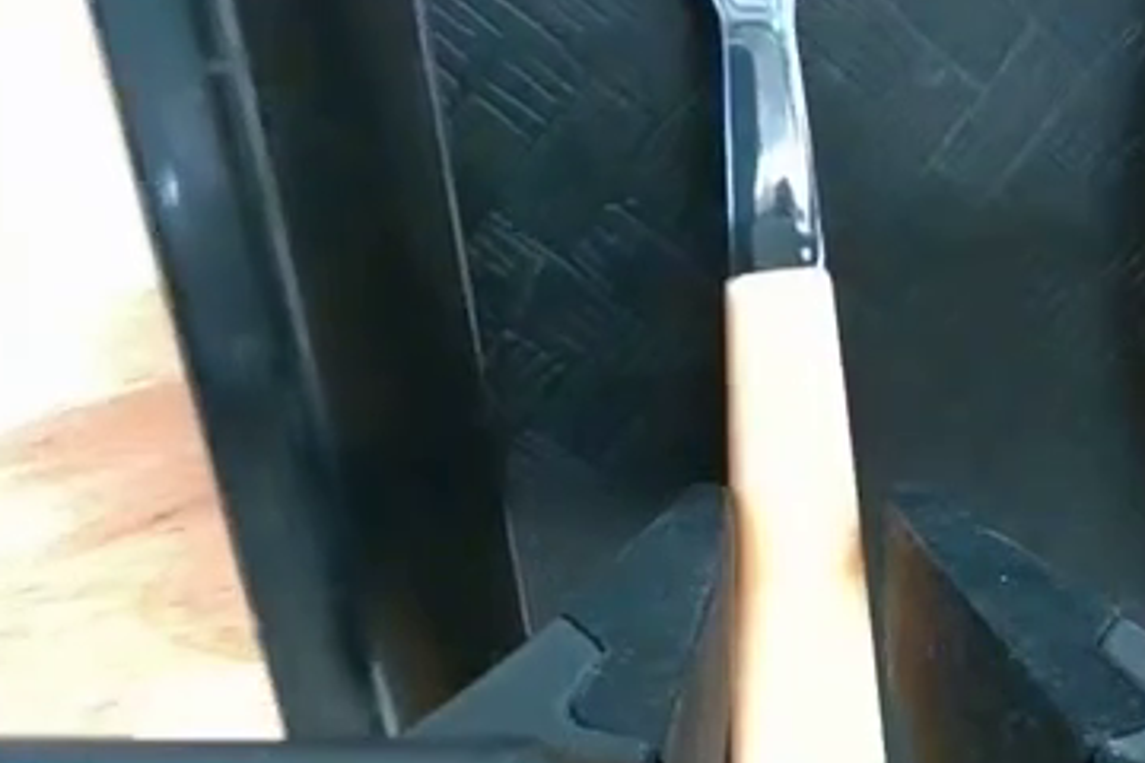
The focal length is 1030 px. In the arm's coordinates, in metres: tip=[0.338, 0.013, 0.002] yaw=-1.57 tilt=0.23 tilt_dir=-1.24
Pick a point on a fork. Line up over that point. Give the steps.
Fork: at (768, 189)
Spot straight below the gripper: (818, 536)
Gap right in the image: about -0.005 m
Gap up in the image: about 0.037 m
Image right, in the arm's axes = (cos(yaw), sin(yaw)) = (cos(-1.57), sin(-1.57)) = (0.001, -1.000)
Image up, in the arm's axes = (-sin(yaw), cos(yaw)) = (1.000, 0.001)
Move = gap right * image right + gap up * image up = -0.005 * (0.001, -1.000) + 0.037 * (1.000, 0.001) = (0.037, 0.005) m
New position = tip + move = (0.338, 0.013) + (0.037, 0.005) = (0.375, 0.018) m
Length of the move = sqrt(0.037^2 + 0.005^2) = 0.037 m
Lined up before moving (within 0.02 m)? 0.037 >= 0.02, so no
